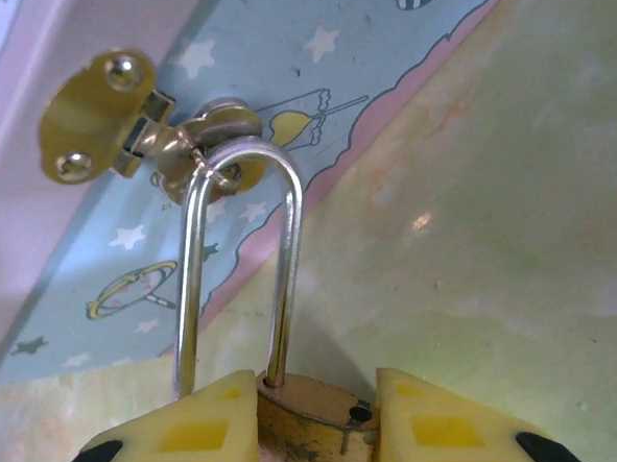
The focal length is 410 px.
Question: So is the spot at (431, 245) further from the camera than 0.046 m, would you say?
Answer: Yep

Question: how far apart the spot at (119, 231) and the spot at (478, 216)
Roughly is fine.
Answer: Approx. 0.07 m

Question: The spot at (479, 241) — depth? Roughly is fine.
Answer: Approx. 0.09 m

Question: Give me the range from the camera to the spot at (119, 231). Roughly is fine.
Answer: Approx. 0.08 m

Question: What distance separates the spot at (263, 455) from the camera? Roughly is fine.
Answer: Approx. 0.08 m

